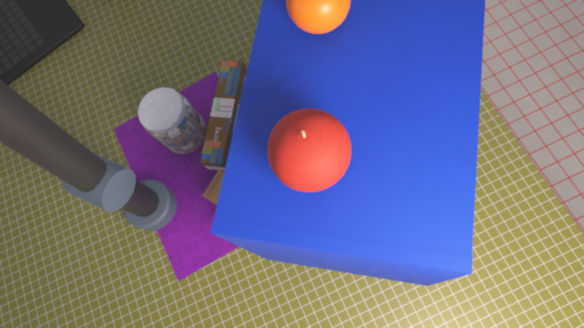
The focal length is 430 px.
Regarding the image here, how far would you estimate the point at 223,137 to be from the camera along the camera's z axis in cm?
70.9

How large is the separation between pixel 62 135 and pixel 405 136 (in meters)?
0.361

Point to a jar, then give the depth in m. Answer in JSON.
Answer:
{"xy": [172, 120], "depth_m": 0.658}

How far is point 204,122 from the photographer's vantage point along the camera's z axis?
755 mm

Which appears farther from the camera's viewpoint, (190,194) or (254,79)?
(190,194)

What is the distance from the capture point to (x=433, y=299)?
0.626 m

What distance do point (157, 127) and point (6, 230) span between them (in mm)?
363

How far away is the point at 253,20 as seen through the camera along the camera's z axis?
0.822 m

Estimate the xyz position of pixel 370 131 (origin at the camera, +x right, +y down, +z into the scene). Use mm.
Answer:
(78, -32, 433)

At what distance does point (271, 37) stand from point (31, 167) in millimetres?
572

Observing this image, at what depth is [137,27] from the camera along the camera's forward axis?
0.860m

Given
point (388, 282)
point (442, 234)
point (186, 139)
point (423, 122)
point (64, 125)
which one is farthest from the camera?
point (64, 125)

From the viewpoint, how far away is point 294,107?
45.4cm

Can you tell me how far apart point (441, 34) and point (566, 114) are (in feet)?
3.743

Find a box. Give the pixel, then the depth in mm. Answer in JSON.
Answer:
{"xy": [223, 114], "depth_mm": 722}

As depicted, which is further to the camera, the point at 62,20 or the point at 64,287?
the point at 62,20

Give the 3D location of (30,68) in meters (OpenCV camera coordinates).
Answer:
(-0.521, -0.192, 0.866)

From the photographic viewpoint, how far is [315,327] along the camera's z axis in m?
0.638

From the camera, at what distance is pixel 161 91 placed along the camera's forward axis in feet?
2.221
